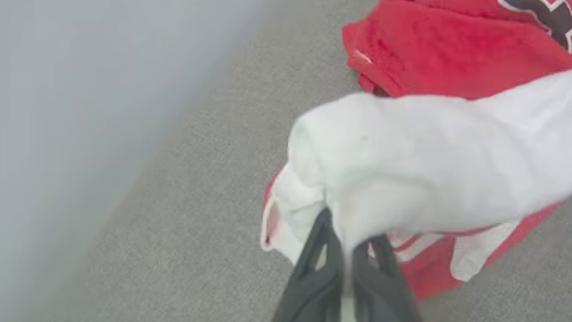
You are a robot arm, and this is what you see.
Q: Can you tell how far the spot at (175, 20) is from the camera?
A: 54.1 cm.
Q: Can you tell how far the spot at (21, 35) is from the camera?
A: 44.2 cm.
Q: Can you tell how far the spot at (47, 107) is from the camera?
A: 48.8 cm.
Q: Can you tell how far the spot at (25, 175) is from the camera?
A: 50.2 cm.
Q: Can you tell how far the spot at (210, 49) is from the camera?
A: 59.2 cm.
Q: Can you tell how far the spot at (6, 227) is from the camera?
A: 51.3 cm.
